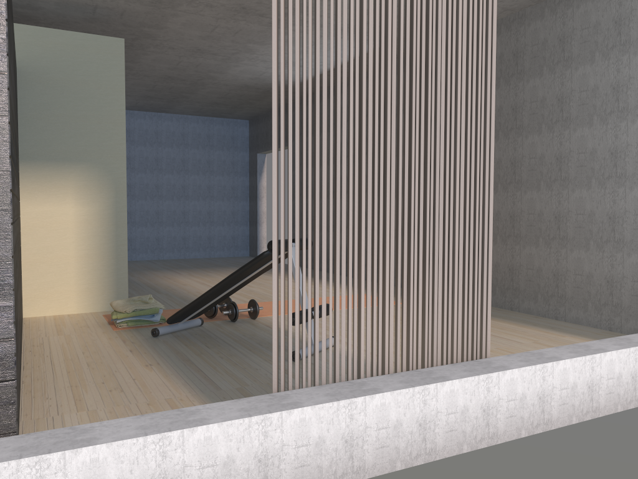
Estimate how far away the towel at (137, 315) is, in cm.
458.8
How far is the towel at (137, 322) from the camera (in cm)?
461.3
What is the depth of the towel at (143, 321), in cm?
461.3
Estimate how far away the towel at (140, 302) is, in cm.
459.0
